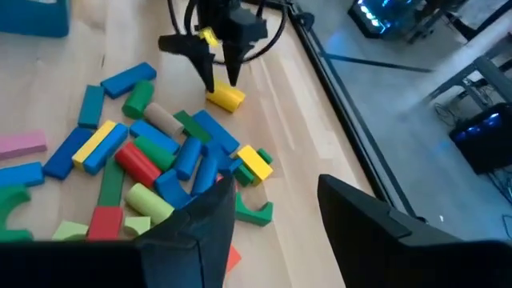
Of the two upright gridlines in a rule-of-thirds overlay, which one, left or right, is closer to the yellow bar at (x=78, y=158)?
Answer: left
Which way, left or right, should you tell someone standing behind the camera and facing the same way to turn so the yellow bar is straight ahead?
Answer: left
